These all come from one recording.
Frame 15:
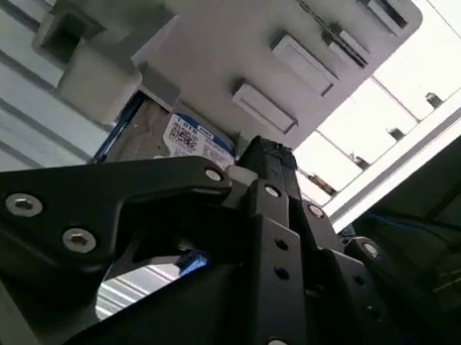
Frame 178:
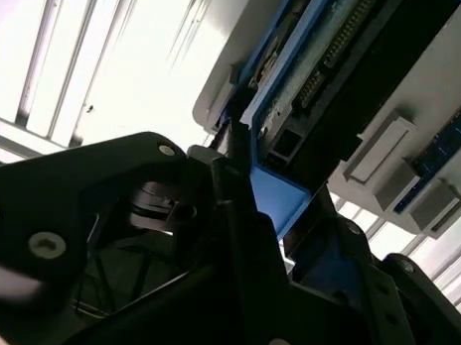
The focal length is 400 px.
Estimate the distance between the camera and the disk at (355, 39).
0.103 m
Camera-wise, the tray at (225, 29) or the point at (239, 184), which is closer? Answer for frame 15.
The point at (239, 184)
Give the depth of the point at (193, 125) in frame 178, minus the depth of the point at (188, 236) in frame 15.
0.176 m
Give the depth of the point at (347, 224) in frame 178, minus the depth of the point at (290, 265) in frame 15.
0.037 m
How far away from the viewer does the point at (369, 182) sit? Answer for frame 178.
0.280 m
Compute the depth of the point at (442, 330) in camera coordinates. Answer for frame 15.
0.093 m
